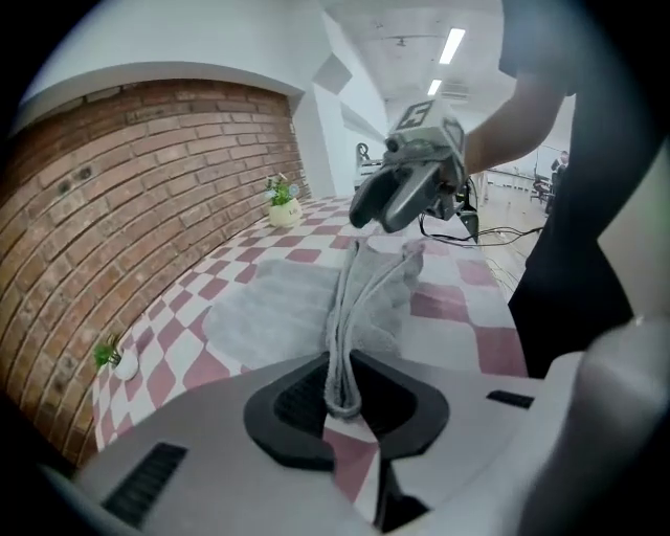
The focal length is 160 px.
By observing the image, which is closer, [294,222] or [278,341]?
[278,341]

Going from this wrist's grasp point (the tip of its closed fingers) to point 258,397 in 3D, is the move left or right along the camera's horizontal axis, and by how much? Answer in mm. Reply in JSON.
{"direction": "left", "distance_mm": 40}

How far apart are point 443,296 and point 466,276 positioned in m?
0.07

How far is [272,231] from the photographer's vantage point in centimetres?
52.1

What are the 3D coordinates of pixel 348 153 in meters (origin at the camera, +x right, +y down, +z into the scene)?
(0.077, -0.975, 1.118)

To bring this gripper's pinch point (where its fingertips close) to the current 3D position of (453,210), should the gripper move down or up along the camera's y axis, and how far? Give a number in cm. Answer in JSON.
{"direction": "up", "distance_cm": 14.5}

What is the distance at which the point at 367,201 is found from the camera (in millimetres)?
196

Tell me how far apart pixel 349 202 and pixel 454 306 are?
59.0 centimetres

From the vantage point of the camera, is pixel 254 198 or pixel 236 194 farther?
pixel 254 198

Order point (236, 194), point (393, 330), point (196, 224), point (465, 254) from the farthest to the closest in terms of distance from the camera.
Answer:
point (236, 194) > point (196, 224) > point (465, 254) > point (393, 330)

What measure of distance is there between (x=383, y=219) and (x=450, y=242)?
0.807 ft

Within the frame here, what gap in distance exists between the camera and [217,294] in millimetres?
290

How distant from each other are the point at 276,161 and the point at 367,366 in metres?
1.01

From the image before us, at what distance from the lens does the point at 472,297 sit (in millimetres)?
182

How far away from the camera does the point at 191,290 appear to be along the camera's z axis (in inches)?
12.81

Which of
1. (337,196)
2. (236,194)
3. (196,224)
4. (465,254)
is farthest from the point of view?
(337,196)

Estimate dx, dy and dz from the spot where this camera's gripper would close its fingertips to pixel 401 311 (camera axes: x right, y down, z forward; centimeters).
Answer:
(7.2, -0.3, 8.2)

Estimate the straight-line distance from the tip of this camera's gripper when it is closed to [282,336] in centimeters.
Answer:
11.3

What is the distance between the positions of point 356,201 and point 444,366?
21.6 cm

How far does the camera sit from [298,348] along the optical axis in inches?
6.41

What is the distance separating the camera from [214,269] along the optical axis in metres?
0.39

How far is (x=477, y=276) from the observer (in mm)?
208

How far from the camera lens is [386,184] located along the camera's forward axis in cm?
20.0

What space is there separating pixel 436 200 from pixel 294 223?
18.48 inches

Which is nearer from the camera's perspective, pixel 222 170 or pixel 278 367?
pixel 278 367

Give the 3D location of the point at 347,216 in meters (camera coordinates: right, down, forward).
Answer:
(0.028, -0.188, 0.513)

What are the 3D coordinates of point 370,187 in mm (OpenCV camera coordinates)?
(42, -113, 196)
